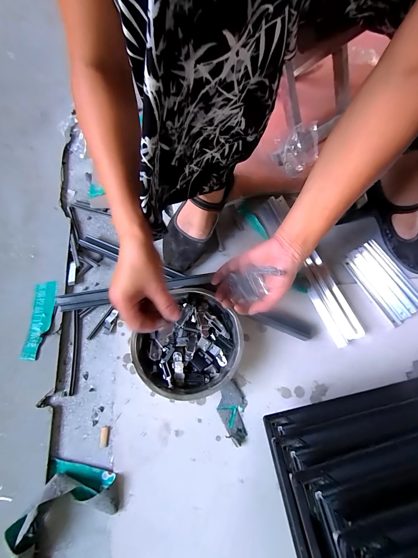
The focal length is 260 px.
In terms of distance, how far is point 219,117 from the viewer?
27.3 cm

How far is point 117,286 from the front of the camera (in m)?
0.316

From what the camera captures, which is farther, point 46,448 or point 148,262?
point 46,448

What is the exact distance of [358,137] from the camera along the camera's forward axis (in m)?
0.284

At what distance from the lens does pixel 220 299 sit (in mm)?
410

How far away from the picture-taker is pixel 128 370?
462mm

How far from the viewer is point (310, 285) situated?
0.518 m

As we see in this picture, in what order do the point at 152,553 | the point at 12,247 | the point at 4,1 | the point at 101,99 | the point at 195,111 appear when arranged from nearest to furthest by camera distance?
the point at 195,111 < the point at 101,99 < the point at 152,553 < the point at 12,247 < the point at 4,1

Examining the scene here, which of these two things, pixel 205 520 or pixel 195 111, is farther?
pixel 205 520

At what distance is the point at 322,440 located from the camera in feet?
1.042

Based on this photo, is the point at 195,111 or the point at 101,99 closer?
the point at 195,111

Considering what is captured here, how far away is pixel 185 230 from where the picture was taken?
1.685 feet

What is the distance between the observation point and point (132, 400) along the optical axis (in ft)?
1.460

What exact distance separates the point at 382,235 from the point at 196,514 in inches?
24.86

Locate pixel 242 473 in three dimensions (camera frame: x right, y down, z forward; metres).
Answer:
(0.054, 0.311, 0.409)

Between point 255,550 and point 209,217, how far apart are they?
0.531 metres

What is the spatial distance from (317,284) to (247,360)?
20.6 cm

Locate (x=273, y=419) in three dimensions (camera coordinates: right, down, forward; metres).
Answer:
(0.096, 0.209, 0.381)

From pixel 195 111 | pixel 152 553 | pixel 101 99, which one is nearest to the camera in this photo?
pixel 195 111

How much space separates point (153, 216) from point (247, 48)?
18.9 centimetres

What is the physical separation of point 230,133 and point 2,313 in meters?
0.511

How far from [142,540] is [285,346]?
1.213 feet

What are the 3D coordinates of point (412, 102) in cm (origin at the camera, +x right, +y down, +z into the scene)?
(20.0, -17.3, 25.2)
